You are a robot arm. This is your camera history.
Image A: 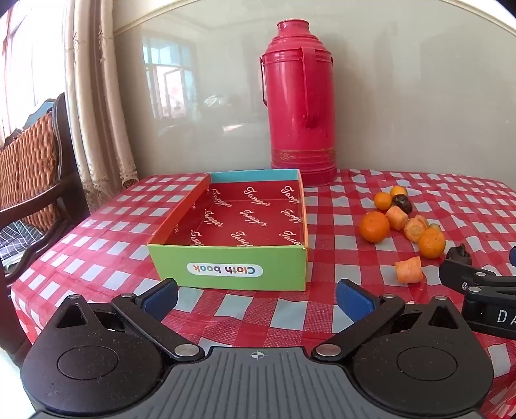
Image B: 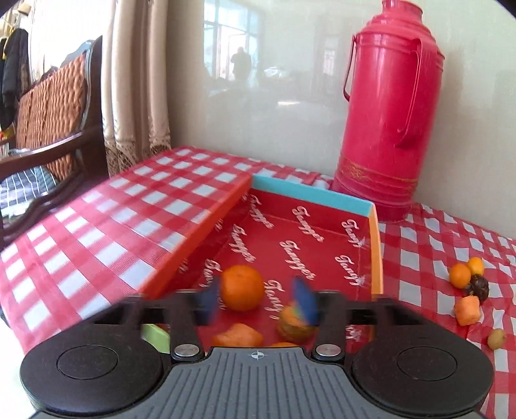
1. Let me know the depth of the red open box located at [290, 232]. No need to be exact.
approx. 31 cm
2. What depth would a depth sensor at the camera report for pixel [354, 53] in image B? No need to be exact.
approx. 28 cm
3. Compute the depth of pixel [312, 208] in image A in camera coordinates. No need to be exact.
approx. 40 cm
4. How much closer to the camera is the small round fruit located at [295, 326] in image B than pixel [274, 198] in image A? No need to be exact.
26 cm
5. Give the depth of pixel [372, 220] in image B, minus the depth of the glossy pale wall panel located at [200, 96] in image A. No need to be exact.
-33 cm
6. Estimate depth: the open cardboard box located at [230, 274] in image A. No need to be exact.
approx. 23 cm
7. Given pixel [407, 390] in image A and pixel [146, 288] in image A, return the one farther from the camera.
pixel [146, 288] in image A
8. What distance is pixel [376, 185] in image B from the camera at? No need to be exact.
approx. 32 cm
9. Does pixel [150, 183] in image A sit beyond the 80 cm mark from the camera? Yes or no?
no
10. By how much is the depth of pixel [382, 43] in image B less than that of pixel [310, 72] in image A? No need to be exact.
14 cm
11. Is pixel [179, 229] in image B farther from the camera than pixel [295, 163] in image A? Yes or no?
no
